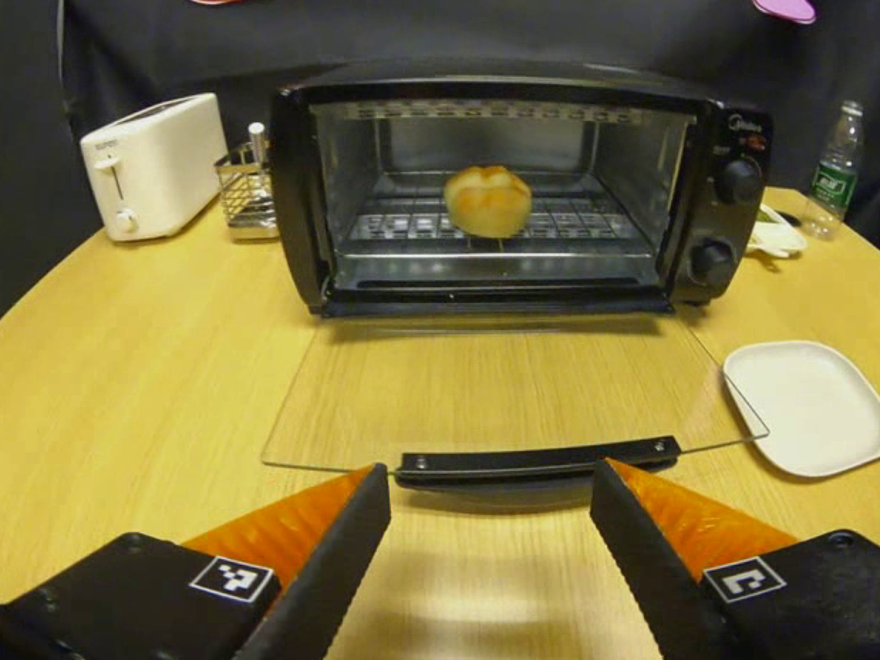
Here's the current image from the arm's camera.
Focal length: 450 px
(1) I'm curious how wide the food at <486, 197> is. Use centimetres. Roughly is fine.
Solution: 7 centimetres
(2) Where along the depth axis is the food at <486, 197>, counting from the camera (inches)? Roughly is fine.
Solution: 14 inches
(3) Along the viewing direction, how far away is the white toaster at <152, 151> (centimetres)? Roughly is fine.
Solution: 37 centimetres
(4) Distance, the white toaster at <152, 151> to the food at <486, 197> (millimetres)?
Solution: 381 millimetres
